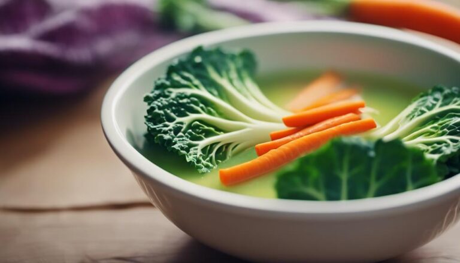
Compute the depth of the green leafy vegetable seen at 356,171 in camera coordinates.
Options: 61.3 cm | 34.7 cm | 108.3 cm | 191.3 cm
34.7 cm
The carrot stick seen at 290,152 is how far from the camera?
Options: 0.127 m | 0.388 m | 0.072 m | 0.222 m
0.388 m
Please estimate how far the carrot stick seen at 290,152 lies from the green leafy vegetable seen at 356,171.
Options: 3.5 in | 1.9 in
1.9 in
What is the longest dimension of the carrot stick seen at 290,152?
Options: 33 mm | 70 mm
70 mm
